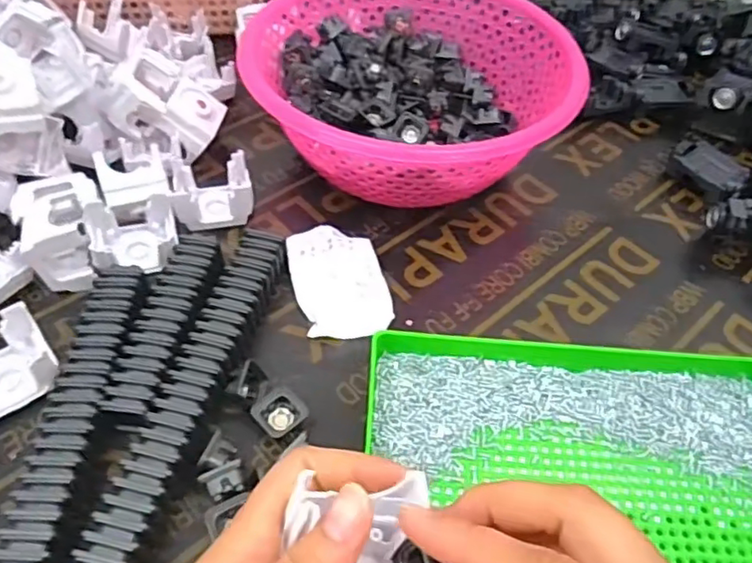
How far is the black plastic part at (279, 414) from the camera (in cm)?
36.2
